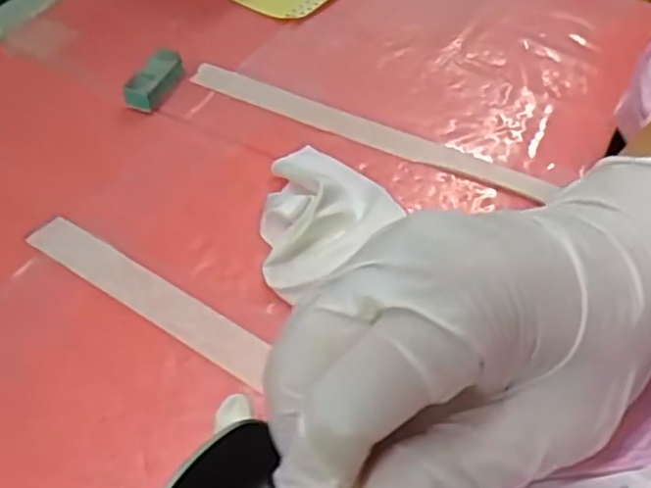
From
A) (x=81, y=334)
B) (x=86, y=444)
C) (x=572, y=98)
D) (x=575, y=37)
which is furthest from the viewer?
(x=575, y=37)

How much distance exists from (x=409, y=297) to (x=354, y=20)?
31.1 centimetres

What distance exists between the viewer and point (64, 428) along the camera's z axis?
0.821 ft

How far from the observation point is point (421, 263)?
6.22 inches

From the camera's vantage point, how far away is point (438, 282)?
0.153 meters

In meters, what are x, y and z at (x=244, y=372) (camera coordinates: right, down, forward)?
(-0.032, 0.051, 0.266)

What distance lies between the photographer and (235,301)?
288 mm

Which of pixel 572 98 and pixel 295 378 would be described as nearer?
pixel 295 378

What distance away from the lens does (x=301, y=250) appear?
0.983 feet

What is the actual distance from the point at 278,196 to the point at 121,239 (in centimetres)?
7.4

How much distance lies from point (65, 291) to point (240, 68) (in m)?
0.178

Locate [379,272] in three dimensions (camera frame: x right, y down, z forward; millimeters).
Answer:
(13, 7, 163)

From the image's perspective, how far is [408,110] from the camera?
37.5cm

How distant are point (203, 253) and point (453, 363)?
0.179m

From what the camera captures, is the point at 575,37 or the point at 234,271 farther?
the point at 575,37

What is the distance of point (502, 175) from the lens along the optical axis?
34.7 centimetres

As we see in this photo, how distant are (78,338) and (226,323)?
0.196 ft

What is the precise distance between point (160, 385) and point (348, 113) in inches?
7.22

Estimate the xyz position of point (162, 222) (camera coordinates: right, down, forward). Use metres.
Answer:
(-0.074, -0.010, 0.308)

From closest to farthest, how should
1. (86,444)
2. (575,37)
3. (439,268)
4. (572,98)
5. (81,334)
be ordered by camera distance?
(439,268) < (86,444) < (81,334) < (572,98) < (575,37)

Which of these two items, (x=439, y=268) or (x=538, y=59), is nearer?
(x=439, y=268)

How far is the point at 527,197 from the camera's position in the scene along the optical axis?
1.095 ft

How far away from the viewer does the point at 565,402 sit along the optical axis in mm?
160
